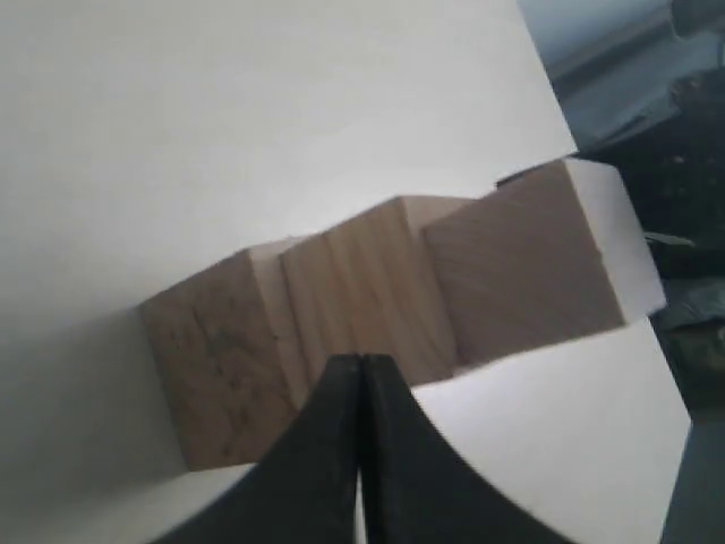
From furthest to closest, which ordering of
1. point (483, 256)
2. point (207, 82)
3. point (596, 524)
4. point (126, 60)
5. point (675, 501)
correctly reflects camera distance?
point (675, 501) → point (596, 524) → point (207, 82) → point (126, 60) → point (483, 256)

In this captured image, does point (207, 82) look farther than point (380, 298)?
Yes

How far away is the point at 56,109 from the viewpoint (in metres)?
0.254

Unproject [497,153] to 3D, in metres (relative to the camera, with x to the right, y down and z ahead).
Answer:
(0.152, -0.103, 0.618)

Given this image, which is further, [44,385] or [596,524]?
[596,524]

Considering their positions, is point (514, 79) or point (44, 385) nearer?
point (44, 385)

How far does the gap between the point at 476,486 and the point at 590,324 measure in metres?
0.086

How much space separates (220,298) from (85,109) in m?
0.123

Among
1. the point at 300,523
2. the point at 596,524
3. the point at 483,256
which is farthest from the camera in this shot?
the point at 596,524

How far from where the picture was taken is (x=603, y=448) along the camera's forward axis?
566 millimetres

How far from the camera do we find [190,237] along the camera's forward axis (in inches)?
11.16

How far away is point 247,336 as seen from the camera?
209 mm

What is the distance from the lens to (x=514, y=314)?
6.12 inches

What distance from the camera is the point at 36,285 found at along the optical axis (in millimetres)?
223

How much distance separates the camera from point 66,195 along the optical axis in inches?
9.60

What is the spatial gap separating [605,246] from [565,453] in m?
0.419

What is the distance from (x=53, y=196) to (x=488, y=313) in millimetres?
190

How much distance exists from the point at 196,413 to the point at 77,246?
8.7 centimetres

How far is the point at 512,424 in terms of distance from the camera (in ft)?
1.482

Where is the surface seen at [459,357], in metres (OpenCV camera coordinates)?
(0.030, 0.033, 0.168)

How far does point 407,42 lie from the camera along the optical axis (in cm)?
54.3

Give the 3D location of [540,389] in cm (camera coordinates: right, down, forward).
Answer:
(16.4, 12.9, 50.8)

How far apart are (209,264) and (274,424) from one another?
109 mm
